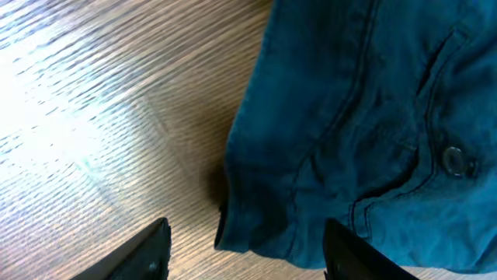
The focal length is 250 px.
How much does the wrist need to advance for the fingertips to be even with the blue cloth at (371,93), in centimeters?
4.0
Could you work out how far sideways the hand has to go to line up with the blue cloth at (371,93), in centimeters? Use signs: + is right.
5.6
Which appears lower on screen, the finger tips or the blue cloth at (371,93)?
the finger tips
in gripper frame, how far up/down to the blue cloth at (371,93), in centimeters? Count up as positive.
4.1
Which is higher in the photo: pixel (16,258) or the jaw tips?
the jaw tips
